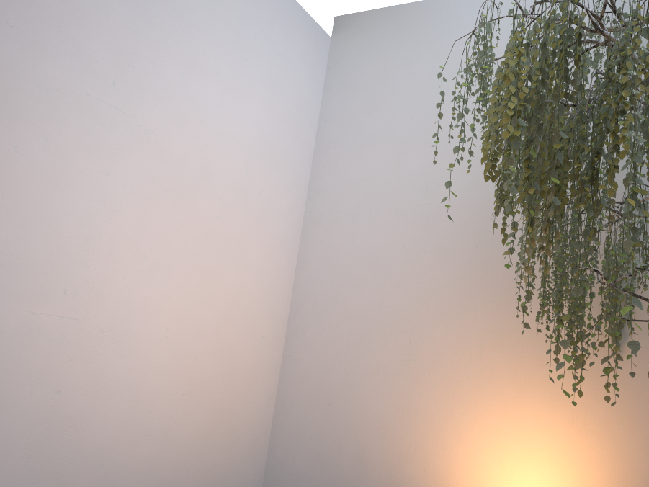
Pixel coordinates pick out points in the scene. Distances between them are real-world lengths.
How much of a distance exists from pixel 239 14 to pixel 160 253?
136cm

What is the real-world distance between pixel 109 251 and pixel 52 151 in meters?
0.43

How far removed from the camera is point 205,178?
10.7ft

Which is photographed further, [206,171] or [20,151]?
[206,171]

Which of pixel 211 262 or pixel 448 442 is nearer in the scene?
pixel 448 442

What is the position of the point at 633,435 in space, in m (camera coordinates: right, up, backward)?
(1.38, -0.87, -2.45)

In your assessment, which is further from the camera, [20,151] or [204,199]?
[204,199]

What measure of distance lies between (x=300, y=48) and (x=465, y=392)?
2.31 meters

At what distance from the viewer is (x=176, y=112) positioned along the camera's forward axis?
3.13m

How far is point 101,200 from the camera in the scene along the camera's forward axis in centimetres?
279

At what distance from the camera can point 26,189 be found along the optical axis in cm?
256

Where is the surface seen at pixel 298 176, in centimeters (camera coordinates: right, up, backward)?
(-15, 40, -385)

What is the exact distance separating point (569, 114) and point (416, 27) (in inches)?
78.0

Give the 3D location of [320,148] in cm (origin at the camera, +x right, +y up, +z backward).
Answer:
(-2, 59, -396)

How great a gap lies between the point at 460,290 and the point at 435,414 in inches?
25.8

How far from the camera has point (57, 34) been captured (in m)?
2.69

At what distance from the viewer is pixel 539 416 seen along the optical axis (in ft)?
8.92

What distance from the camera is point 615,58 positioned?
1527 mm

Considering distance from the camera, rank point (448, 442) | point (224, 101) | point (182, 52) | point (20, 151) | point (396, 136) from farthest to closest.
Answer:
point (396, 136), point (224, 101), point (182, 52), point (448, 442), point (20, 151)

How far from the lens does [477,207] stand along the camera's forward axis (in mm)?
3236

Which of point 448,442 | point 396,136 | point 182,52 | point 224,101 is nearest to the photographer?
point 448,442

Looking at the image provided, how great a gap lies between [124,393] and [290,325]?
1.07m

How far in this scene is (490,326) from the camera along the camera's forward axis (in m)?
3.00
